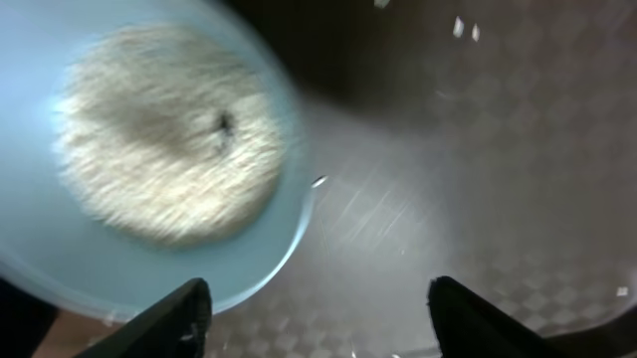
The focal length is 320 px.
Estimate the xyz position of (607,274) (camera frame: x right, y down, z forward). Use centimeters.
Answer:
(16.2, 5.4, 18.1)

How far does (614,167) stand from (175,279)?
0.684ft

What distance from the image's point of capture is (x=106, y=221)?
0.141 meters

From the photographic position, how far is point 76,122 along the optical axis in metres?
0.121

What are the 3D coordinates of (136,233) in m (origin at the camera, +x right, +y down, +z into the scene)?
(-0.082, 0.024, 0.144)

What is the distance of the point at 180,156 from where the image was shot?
0.133 meters

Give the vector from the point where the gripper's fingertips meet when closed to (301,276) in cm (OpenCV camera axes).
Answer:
(-1.0, 1.9, 7.9)

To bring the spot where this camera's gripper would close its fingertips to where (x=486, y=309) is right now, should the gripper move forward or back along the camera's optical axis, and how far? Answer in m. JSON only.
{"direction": "back", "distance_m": 0.025}

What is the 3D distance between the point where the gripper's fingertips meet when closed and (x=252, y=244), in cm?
5.0

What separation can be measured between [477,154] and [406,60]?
55mm

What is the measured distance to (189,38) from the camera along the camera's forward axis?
0.411 ft

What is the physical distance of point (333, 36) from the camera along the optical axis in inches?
4.99

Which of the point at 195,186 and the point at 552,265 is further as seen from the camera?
the point at 552,265

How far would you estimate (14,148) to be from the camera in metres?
0.112

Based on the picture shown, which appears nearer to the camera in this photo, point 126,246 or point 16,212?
point 16,212

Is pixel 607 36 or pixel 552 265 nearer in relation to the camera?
pixel 607 36

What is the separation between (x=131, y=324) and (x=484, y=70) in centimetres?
14.7

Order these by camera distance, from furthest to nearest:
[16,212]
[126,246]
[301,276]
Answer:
1. [301,276]
2. [126,246]
3. [16,212]

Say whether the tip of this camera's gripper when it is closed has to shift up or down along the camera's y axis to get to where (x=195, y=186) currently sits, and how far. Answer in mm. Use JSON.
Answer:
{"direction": "up", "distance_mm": 31}

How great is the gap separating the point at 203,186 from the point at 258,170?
24 millimetres

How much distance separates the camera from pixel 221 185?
0.452ft

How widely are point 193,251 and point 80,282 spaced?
42 mm

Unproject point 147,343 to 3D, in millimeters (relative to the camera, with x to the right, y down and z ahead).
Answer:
(-34, 32, 63)

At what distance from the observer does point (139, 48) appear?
12.2cm

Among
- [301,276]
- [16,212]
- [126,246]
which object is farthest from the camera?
[301,276]

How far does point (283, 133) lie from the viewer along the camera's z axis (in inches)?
5.54

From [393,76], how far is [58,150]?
0.135 metres
